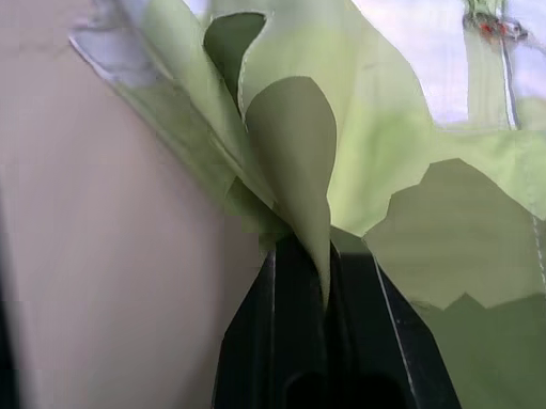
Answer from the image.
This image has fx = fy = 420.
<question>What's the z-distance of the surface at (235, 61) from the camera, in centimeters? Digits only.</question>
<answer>9.7</answer>
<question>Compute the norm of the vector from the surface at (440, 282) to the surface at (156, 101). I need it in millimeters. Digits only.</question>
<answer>104</answer>
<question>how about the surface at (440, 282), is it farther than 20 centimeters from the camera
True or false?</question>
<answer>False</answer>
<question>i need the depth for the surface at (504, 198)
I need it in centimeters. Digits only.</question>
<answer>10.9</answer>
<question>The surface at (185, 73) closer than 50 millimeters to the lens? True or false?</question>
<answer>False</answer>
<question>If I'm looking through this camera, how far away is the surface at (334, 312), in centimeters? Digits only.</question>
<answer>6.7</answer>
